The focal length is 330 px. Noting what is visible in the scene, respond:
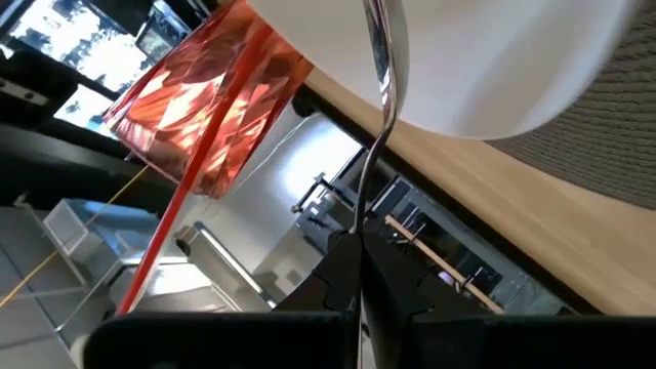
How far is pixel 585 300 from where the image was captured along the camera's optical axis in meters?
0.392

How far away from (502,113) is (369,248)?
0.057 metres

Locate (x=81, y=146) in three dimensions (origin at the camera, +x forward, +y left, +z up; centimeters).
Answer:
(322.5, 245.1, 41.1)

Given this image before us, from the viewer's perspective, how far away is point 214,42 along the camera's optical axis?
0.217m

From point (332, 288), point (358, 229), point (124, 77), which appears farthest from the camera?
point (124, 77)

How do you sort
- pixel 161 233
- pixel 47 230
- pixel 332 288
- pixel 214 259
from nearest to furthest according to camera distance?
pixel 332 288, pixel 161 233, pixel 47 230, pixel 214 259

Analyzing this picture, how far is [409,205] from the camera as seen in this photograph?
328.9cm

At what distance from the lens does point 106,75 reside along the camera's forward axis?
8.997 ft

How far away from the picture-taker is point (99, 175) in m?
3.346

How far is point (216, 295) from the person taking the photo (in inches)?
155.59

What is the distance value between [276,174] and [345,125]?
12.186ft

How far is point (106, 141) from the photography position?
10.853ft

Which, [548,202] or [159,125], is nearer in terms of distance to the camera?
[159,125]

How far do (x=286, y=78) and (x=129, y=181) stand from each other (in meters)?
4.007

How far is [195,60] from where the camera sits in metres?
0.216

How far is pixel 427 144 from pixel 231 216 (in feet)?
13.337

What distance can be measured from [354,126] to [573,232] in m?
0.348

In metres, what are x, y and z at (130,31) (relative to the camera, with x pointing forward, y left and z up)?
(2.589, 1.580, 1.235)

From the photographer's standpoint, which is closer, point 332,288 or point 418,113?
point 332,288

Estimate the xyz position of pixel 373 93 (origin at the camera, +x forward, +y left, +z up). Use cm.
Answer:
(16.4, -2.1, 4.7)

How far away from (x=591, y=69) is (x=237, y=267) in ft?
13.824

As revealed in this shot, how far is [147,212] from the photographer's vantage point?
400.1 cm

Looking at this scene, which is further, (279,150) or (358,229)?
(279,150)
